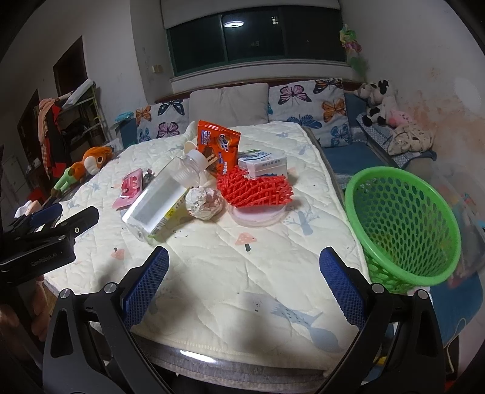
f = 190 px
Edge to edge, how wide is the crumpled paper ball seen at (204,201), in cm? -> 5.5 cm
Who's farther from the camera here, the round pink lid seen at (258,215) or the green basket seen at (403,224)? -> The green basket
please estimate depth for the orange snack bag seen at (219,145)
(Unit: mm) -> 319 mm
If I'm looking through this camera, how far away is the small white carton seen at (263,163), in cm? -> 27.9 cm
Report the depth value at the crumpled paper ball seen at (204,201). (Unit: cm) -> 26.1 cm
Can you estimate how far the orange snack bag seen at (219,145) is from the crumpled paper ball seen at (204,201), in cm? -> 11.3 cm
